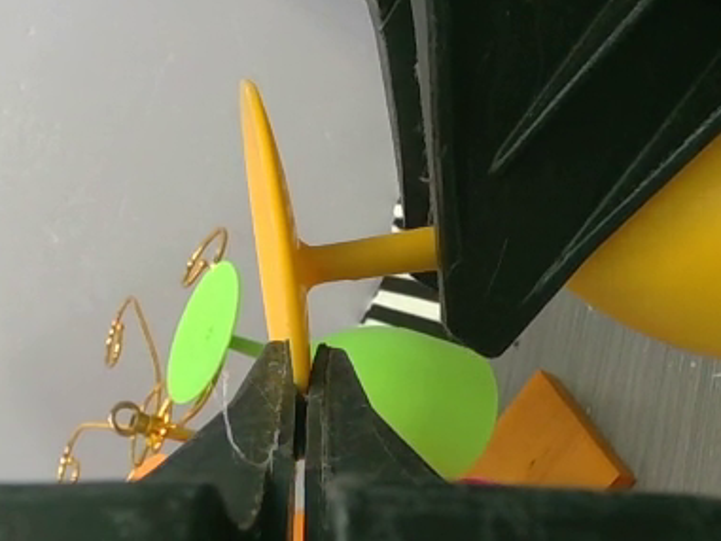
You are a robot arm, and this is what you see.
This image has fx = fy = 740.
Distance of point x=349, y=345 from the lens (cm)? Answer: 40.5 cm
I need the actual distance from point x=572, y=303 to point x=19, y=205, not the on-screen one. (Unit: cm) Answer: 52.8 cm
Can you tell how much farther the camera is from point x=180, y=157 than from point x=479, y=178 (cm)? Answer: 65.9 cm
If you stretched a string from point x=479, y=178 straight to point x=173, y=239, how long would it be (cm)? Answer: 69.0 cm
